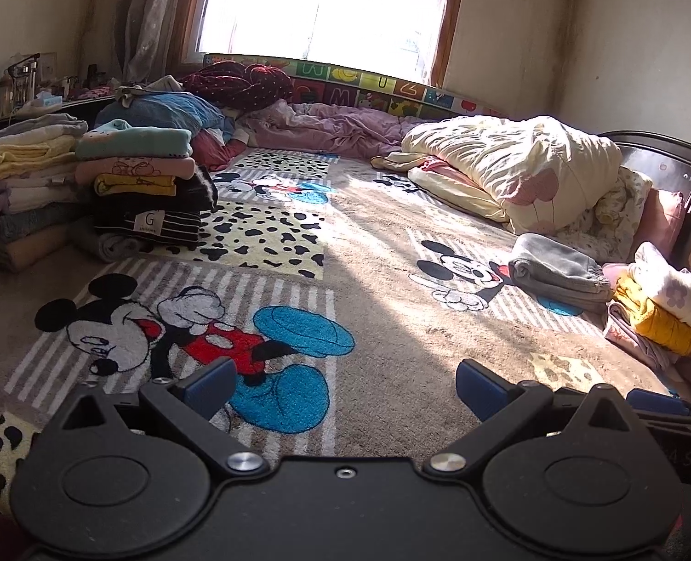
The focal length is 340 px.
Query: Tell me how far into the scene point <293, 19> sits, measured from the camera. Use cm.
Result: About 139.7 cm.
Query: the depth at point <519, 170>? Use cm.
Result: About 86.1 cm.
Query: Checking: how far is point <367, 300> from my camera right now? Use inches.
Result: About 18.4 in.
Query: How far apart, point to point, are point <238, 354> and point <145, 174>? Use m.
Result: About 0.311 m.
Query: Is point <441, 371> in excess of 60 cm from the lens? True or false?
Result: False.
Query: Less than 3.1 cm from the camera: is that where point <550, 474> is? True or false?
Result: False.
